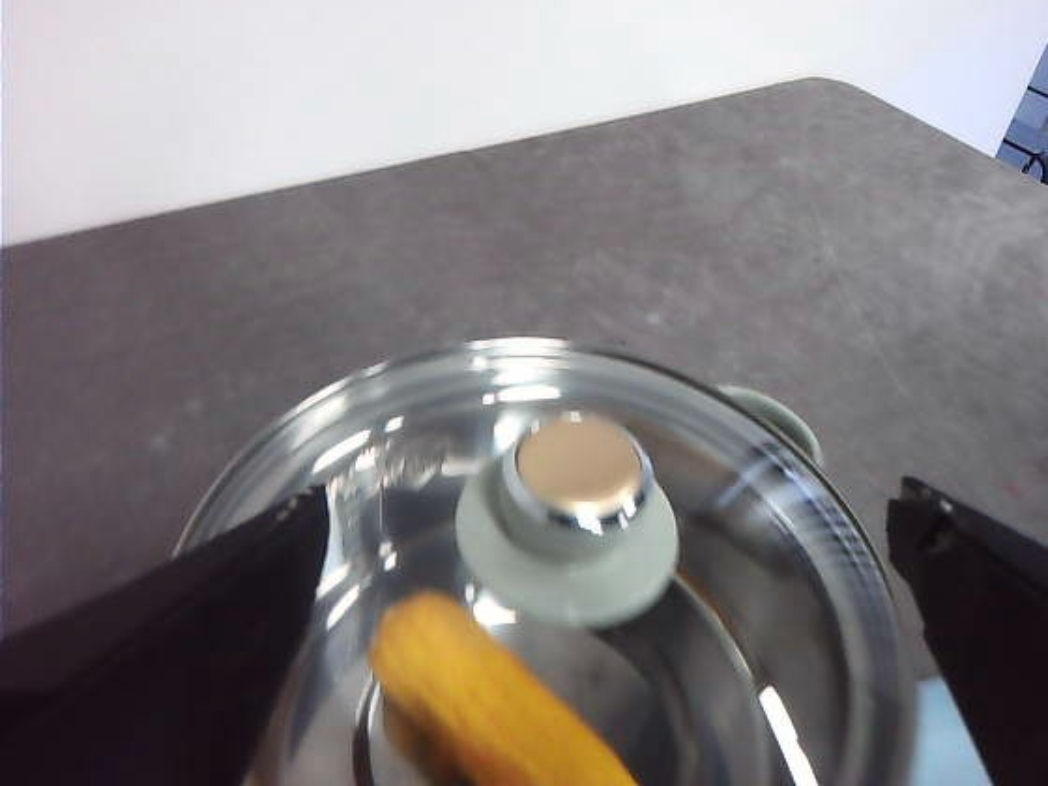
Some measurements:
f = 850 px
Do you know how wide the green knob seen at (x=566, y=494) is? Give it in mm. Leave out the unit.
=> 61
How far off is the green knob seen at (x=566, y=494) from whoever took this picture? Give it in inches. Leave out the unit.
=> 9.9
